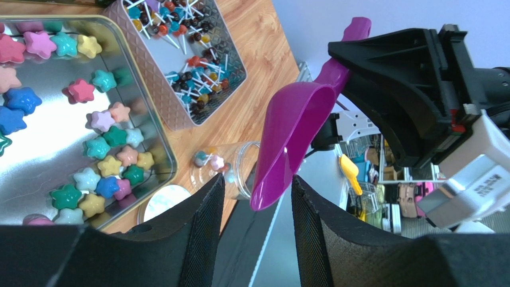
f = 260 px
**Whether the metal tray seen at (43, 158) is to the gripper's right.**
no

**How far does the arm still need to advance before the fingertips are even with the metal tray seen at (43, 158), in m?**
0.061

